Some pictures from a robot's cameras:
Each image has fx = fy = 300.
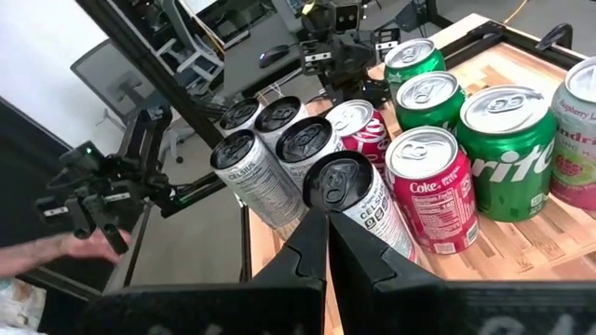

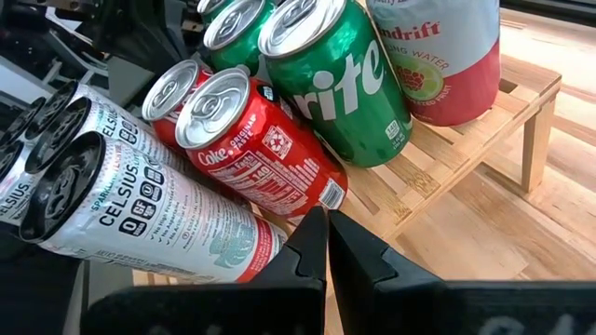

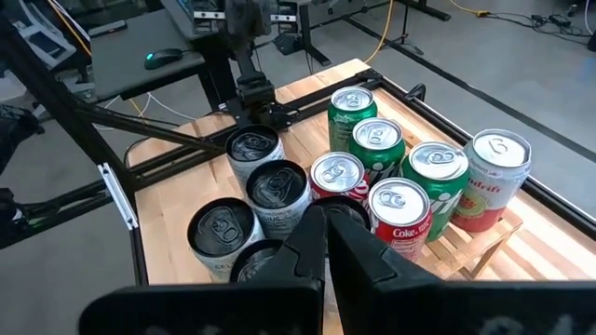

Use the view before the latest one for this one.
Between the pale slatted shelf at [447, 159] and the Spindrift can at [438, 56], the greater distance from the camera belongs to the pale slatted shelf.
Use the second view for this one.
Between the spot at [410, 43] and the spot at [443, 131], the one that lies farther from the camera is the spot at [443, 131].
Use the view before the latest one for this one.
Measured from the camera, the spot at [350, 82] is 165 millimetres away.
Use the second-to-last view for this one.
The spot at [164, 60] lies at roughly 252 millimetres from the camera.
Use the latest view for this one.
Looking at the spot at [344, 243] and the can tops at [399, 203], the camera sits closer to the spot at [344, 243].
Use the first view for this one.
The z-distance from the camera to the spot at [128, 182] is 755 millimetres.
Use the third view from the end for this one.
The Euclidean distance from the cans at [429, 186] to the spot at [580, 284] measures 197 millimetres.
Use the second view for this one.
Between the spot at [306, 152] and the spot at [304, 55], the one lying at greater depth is the spot at [306, 152].
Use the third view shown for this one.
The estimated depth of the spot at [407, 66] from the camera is 2510 millimetres.
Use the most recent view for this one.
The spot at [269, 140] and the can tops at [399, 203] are 139 millimetres apart.
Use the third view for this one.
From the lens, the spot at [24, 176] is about 2062 millimetres away.
